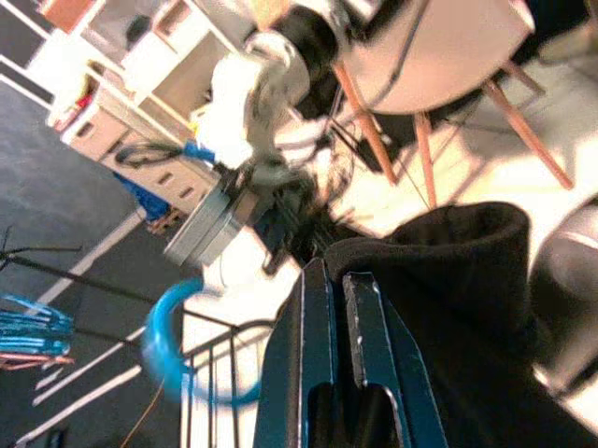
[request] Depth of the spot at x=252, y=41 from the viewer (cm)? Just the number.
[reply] 31.0
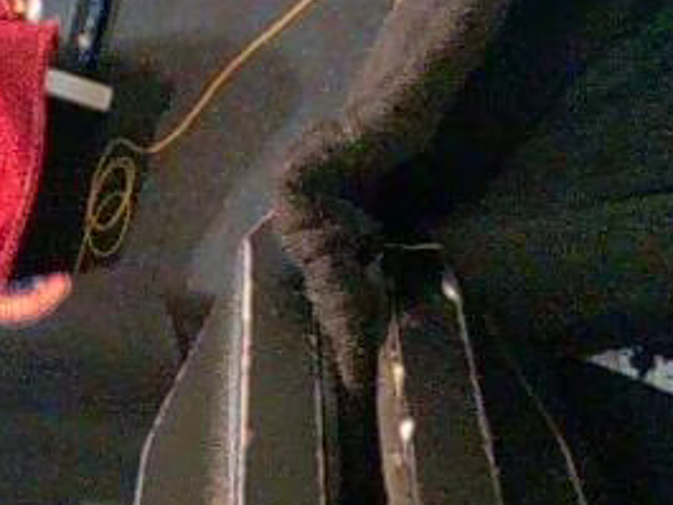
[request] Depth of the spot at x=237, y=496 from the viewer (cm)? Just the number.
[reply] 7.1
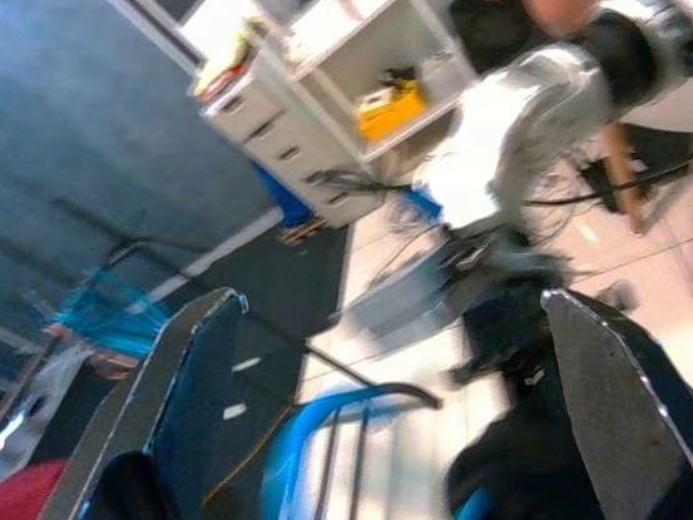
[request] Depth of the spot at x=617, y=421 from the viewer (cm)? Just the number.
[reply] 8.1
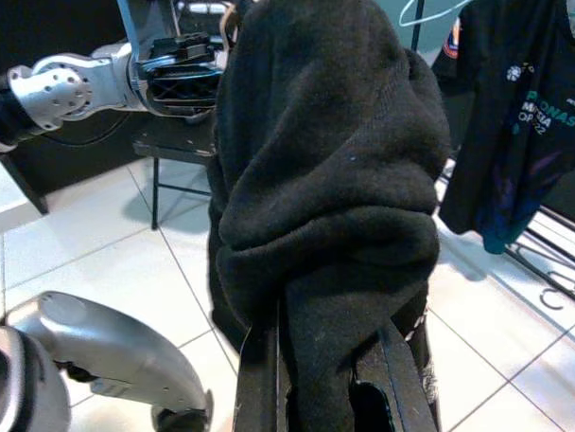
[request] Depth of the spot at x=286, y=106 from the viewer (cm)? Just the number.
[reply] 9.2
